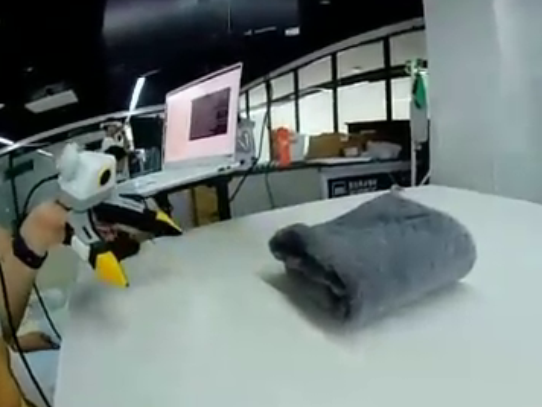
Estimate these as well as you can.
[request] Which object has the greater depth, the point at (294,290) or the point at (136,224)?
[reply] the point at (136,224)
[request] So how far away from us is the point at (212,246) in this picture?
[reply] ~60.6 cm
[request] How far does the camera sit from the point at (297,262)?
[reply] ~35.0 cm
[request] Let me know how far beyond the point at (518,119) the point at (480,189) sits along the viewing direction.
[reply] ~34.4 cm
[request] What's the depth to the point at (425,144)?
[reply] ~246.1 cm
